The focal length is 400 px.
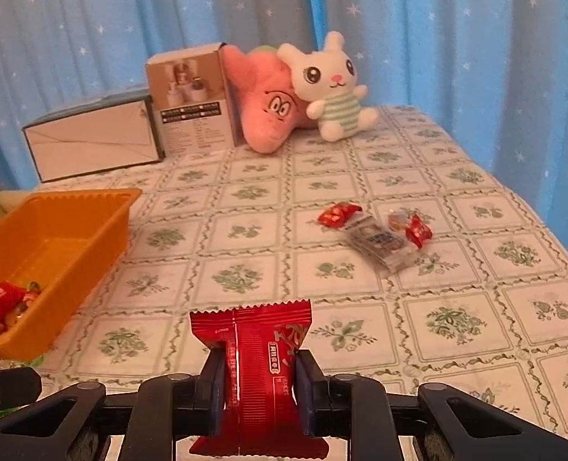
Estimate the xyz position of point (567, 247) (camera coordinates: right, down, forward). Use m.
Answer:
(0.828, 0.032, 0.991)

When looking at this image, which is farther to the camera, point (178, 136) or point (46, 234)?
point (178, 136)

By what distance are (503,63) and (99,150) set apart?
87.1 cm

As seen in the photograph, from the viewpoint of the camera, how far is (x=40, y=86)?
1.08 m

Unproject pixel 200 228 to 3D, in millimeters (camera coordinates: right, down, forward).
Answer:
(-104, -4, 507)

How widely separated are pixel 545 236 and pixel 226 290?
1.198 ft

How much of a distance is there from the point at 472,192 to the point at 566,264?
0.17 meters

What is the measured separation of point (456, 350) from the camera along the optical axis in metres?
0.30

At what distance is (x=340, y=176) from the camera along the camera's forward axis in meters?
0.57

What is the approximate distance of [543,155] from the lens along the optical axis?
818 millimetres

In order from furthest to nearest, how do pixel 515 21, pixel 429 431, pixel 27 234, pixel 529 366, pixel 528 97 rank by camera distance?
pixel 528 97
pixel 515 21
pixel 27 234
pixel 529 366
pixel 429 431

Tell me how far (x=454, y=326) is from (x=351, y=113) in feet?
1.46

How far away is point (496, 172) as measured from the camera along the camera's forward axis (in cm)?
92.0

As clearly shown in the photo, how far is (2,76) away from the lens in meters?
1.09

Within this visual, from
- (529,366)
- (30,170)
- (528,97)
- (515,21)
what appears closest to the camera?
(529,366)

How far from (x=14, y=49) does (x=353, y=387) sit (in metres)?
1.43

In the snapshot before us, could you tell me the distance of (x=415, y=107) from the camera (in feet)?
2.74

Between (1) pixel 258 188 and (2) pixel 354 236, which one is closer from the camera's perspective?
(2) pixel 354 236

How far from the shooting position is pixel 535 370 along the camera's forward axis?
27.0 centimetres

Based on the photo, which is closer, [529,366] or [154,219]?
[529,366]

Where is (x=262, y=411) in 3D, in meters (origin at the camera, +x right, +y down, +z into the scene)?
(-0.006, 0.056, 0.119)

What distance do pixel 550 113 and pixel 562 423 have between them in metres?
0.77

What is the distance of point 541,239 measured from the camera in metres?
0.41
